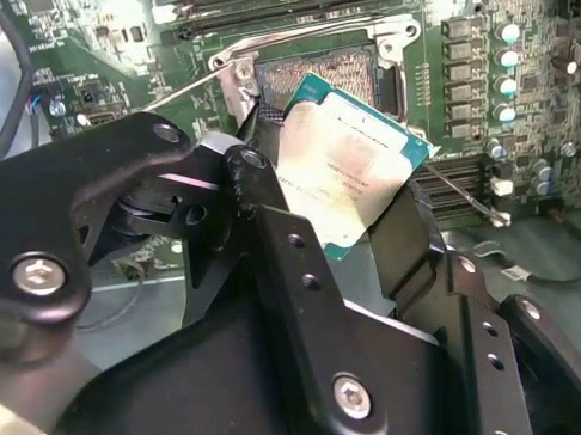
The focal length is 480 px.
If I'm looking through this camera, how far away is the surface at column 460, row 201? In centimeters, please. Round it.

27 centimeters.

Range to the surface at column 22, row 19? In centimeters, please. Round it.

That's 22 centimeters.

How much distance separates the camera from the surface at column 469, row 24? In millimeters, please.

Somewhere near 214 millimeters.

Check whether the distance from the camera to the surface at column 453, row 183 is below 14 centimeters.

No

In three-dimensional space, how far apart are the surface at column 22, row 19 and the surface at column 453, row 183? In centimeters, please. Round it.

That's roughly 23 centimeters.

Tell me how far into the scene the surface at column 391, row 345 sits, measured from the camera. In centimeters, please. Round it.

It's about 9 centimeters away.

